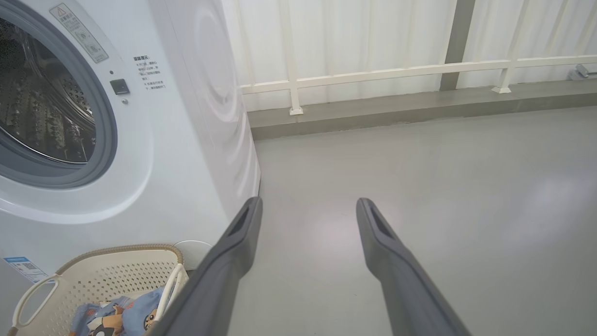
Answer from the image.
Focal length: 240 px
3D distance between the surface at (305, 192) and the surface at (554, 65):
62 inches.
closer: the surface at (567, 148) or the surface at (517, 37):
The surface at (567, 148).
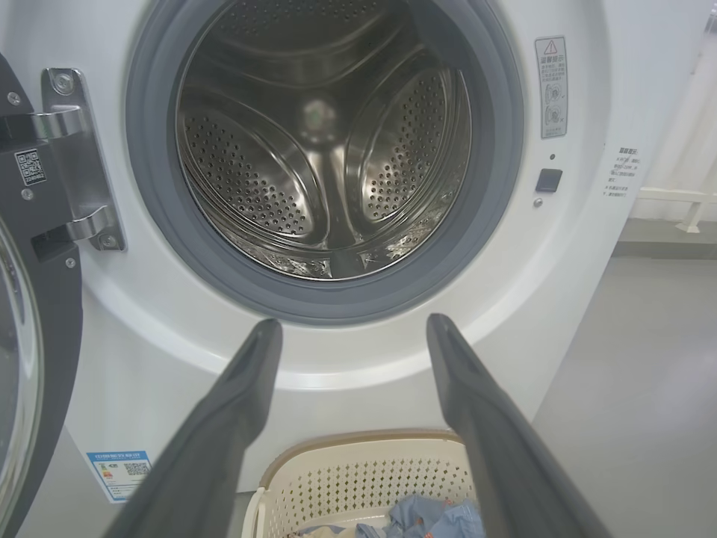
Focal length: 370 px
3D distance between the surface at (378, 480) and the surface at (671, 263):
60 inches.
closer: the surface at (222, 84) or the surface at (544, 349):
The surface at (544, 349).
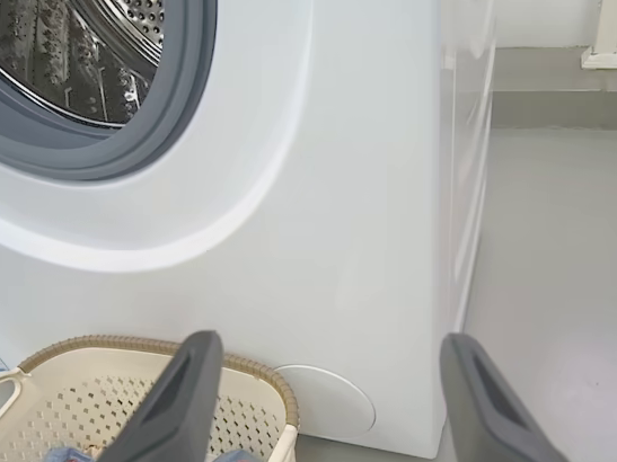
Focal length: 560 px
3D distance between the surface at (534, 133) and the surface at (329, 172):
33 inches.
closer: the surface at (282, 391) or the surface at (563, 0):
The surface at (282, 391).
